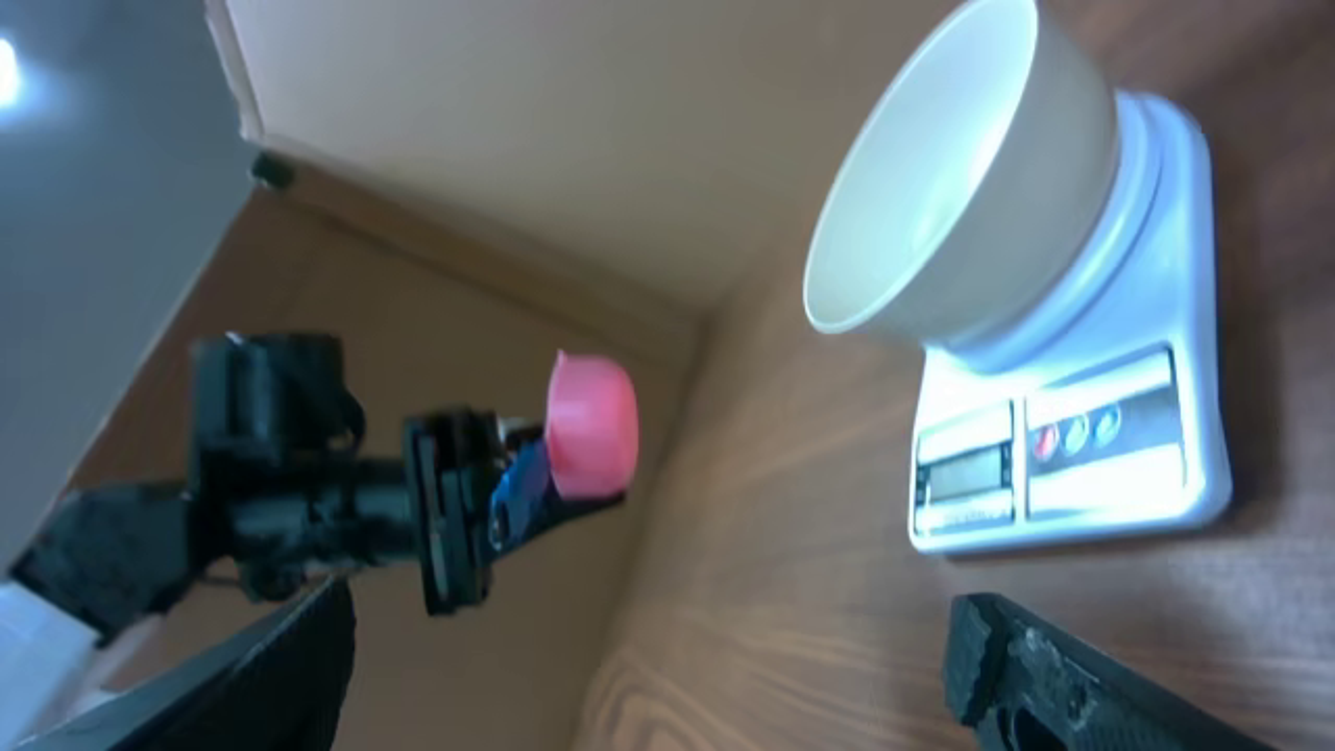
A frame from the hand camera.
### I'm curious how long the pink scoop is. Roughly is fine.
It's 7 cm long.

### How much jaw opening does the pink scoop require? Roughly is fine.
The pink scoop: about 4 cm.

### Is the pink scoop nearer the camera than the small white digital scale, or is it the reverse?
The small white digital scale, by the look of it.

